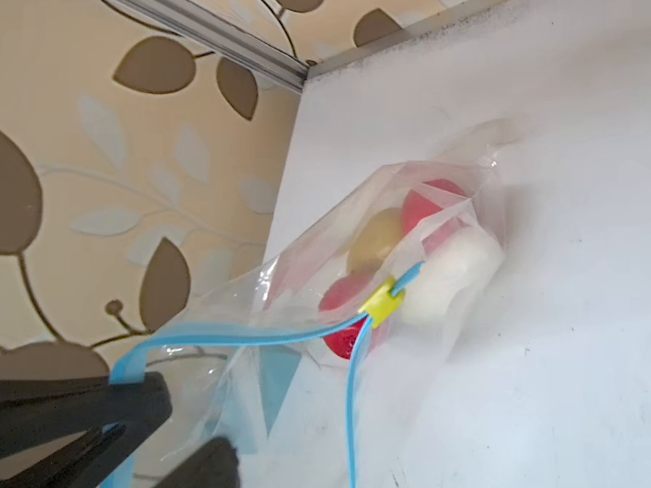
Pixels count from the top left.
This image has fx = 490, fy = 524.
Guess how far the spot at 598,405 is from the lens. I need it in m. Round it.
The estimated depth of the spot at 598,405 from the camera is 0.30 metres.
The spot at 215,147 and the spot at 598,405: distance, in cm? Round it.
Straight-line distance, the spot at 215,147 to the spot at 598,405: 62 centimetres.
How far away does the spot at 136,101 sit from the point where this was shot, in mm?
The range from the camera to the spot at 136,101 is 720 millimetres.
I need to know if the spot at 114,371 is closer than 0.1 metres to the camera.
no
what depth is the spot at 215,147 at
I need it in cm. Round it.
Seen from the camera, the spot at 215,147 lies at a depth of 77 centimetres.
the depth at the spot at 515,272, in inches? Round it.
From the lens, the spot at 515,272 is about 15 inches away.
